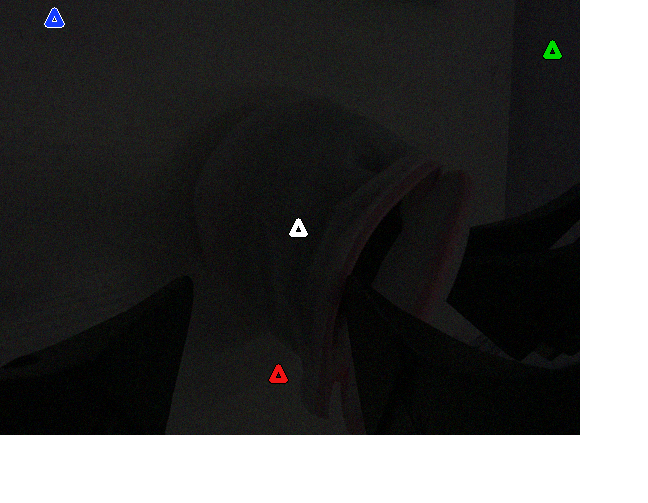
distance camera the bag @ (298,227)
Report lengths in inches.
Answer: 6.5
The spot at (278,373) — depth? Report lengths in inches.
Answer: 12.1
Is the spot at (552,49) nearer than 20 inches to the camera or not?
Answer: No.
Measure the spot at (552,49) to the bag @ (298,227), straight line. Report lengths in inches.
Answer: 29.1
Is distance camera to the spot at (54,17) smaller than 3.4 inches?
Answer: No.
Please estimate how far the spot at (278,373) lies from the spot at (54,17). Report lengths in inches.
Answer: 11.1
